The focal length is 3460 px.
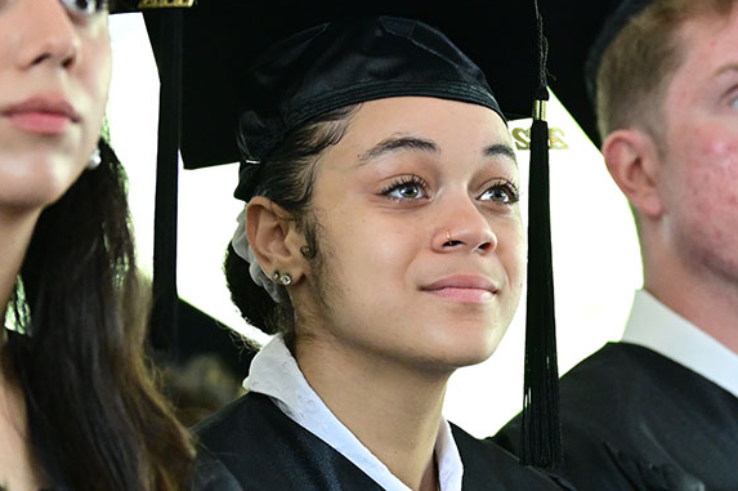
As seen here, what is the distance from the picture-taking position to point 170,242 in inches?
171

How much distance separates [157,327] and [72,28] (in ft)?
2.25

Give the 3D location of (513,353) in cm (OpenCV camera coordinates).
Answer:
(39, 29, 929)

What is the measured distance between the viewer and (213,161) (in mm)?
5383

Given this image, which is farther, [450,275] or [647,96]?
[647,96]

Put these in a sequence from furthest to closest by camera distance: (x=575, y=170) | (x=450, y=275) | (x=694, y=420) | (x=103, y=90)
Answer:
(x=575, y=170) → (x=694, y=420) → (x=450, y=275) → (x=103, y=90)

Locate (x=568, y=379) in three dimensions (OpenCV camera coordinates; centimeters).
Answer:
(35, 23, 605)

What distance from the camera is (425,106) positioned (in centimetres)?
483

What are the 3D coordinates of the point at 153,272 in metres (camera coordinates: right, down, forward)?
(-0.27, 0.03, 4.37)

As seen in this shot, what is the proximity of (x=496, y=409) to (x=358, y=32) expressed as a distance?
4.17 metres

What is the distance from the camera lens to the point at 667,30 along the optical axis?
239 inches

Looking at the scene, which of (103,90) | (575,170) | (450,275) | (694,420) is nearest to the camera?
(103,90)

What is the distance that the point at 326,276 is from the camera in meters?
4.78

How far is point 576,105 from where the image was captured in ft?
21.6

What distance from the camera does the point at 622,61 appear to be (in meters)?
6.20

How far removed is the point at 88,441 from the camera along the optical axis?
388 cm

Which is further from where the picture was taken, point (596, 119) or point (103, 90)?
point (596, 119)

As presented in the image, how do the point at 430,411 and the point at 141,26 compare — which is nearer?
the point at 430,411

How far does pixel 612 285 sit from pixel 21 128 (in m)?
5.70

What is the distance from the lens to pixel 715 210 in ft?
19.0

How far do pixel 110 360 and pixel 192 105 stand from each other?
128cm

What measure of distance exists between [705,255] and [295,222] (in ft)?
3.91

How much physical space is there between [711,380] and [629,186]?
446 millimetres
